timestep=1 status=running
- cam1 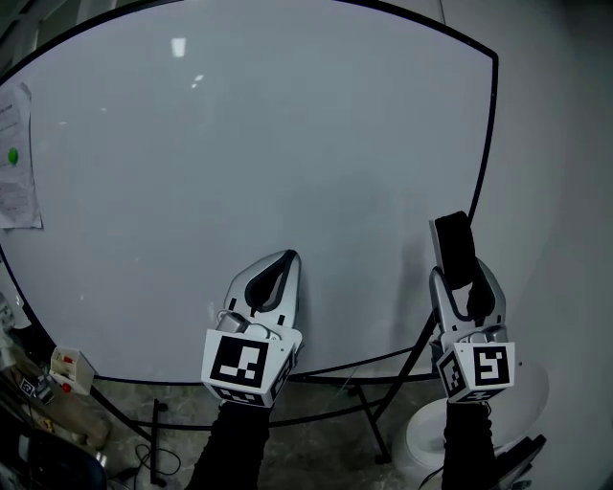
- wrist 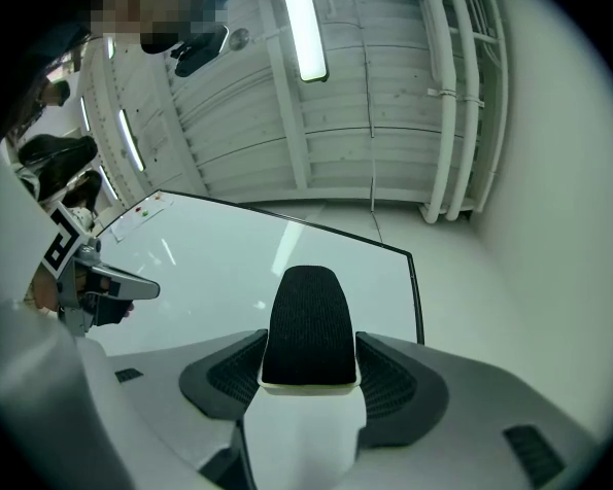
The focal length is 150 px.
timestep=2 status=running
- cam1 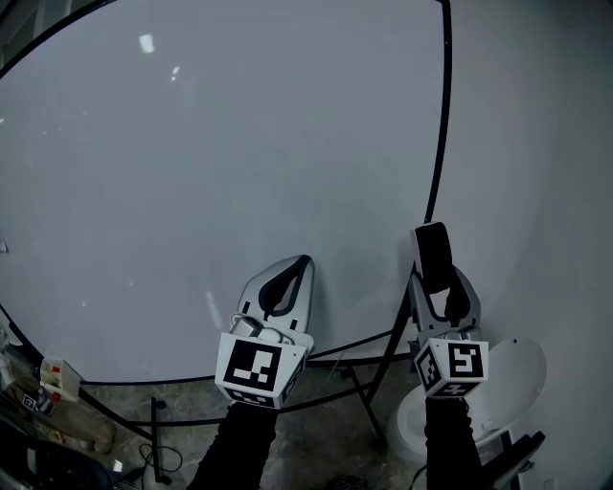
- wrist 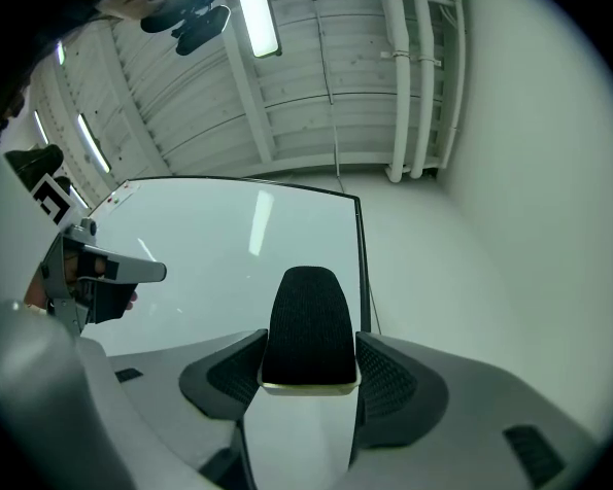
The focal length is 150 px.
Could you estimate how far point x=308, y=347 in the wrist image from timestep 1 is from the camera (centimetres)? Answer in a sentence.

In camera coordinates, point x=308, y=347 in the wrist image from timestep 1 has a depth of 9.0 cm.

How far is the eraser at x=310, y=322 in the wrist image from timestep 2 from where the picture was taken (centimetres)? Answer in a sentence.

Relative to the camera, the eraser at x=310, y=322 in the wrist image from timestep 2 sits at a depth of 9.9 cm.

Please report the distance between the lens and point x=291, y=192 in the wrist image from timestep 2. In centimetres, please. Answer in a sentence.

Along the camera's viewing axis, point x=291, y=192 in the wrist image from timestep 2 is 49.0 cm out.

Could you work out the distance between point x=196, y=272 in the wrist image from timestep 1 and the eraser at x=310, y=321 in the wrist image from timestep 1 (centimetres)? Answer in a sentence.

A straight line from point x=196, y=272 in the wrist image from timestep 1 to the eraser at x=310, y=321 in the wrist image from timestep 1 would be 36.1 cm long.

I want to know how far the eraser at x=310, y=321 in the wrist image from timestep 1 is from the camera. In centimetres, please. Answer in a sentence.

The distance between the lens and the eraser at x=310, y=321 in the wrist image from timestep 1 is 9.9 cm.

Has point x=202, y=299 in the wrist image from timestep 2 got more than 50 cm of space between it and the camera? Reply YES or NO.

NO.

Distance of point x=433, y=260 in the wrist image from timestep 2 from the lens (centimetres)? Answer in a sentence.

The depth at point x=433, y=260 in the wrist image from timestep 2 is 66.6 cm.

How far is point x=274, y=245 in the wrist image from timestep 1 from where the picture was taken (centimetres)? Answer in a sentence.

From where the picture was taken, point x=274, y=245 in the wrist image from timestep 1 is about 42.3 cm away.

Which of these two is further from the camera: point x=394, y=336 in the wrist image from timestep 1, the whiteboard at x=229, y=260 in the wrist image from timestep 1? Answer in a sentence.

Looking at point x=394, y=336 in the wrist image from timestep 1 and the whiteboard at x=229, y=260 in the wrist image from timestep 1, the one further back is the whiteboard at x=229, y=260 in the wrist image from timestep 1.

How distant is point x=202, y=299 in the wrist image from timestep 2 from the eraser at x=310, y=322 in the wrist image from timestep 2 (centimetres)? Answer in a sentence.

A string stretched from the eraser at x=310, y=322 in the wrist image from timestep 2 to point x=202, y=299 in the wrist image from timestep 2 would measure 26.7 cm.

